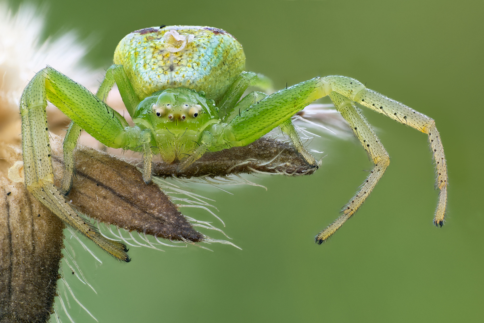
quick q: the spot at 168,240 under 4 cm from the cam? (Y/N)
Y.
quick q: the spot at 78,177 under 0.7 cm from the cam? (Y/N)
N.
quick q: the spot at 347,107 under 5 cm from the cam? (Y/N)
Y.
quick q: the spot at 109,129 under 4 cm from the cam? (Y/N)
Y.
quick q: the green crab spider under 3 cm from the cam? (Y/N)
Y.
